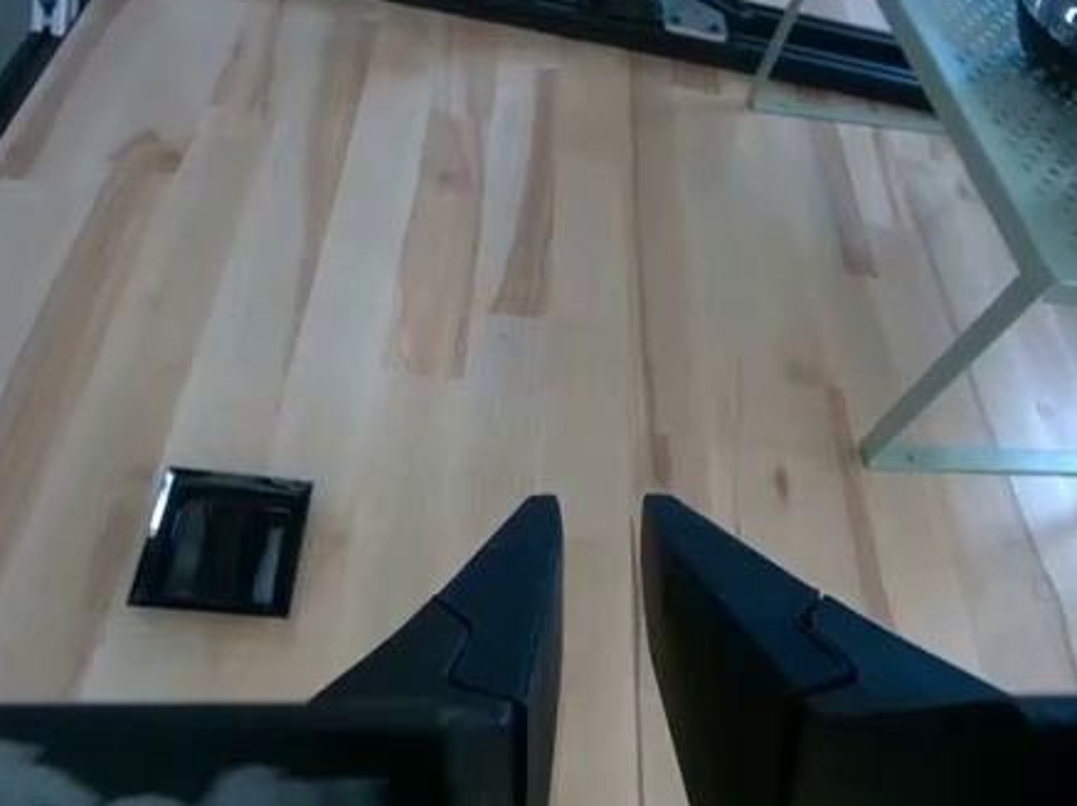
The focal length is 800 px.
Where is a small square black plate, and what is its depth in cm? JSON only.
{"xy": [227, 526], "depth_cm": 34.1}
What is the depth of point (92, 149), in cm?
45.5
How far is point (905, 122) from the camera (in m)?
0.637
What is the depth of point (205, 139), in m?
0.477
